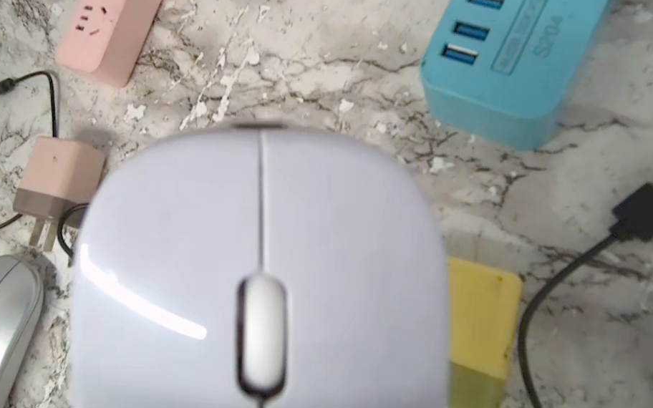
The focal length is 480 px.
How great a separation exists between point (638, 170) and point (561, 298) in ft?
0.16

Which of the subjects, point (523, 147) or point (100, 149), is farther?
point (100, 149)

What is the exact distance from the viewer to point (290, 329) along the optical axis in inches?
2.60

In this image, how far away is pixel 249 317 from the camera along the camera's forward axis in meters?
0.07

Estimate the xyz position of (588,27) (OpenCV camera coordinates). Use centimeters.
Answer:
(8.5, -5.6, 17.5)

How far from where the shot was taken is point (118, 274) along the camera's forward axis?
0.06m

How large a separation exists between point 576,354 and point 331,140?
5.94 inches

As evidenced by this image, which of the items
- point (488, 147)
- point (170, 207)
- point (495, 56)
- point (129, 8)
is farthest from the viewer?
point (129, 8)

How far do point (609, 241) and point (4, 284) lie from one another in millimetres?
289

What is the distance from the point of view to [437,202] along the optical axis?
0.21m

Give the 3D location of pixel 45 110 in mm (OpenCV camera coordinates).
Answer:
(-193, -60, 300)

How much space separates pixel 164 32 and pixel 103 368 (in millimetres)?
256

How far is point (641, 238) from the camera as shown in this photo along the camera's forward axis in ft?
0.60

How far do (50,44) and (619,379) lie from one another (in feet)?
1.18

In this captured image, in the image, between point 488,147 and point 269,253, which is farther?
point 488,147

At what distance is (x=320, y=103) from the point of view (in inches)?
9.23

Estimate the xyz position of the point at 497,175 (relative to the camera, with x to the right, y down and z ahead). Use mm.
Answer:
(65, -11, 205)

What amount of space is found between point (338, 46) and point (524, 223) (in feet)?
0.37

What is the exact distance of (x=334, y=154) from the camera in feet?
0.23

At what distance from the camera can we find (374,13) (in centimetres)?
23.6

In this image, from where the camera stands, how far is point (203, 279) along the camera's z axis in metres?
0.06

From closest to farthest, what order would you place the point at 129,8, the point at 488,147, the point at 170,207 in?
the point at 170,207
the point at 488,147
the point at 129,8

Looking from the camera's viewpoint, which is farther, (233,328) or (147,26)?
(147,26)
